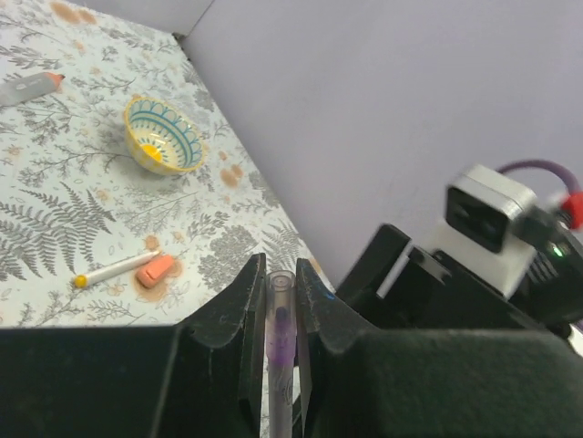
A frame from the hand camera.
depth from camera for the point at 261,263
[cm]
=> 13.4 cm
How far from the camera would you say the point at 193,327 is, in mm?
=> 75 mm
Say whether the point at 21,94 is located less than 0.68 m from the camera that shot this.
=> yep
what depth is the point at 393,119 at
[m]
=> 0.652 m
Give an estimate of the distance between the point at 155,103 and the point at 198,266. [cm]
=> 24.1 cm
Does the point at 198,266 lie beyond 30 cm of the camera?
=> yep
